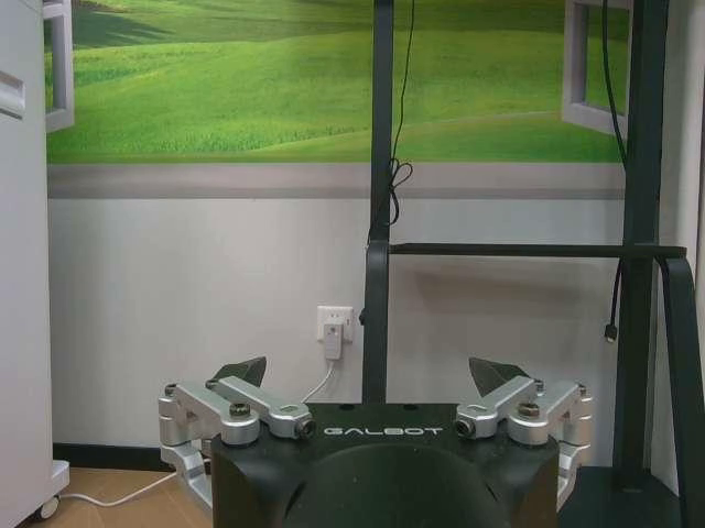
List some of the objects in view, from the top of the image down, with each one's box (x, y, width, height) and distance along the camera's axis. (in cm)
black metal frame: [362, 0, 343, 528]; 68.5 cm
black cable: [601, 0, 26, 343]; 83.6 cm
black cable: [368, 0, 48, 243]; 100.6 cm
white wall socket: [317, 306, 39, 37]; 102.7 cm
white power adapter: [324, 323, 20, 38]; 100.1 cm

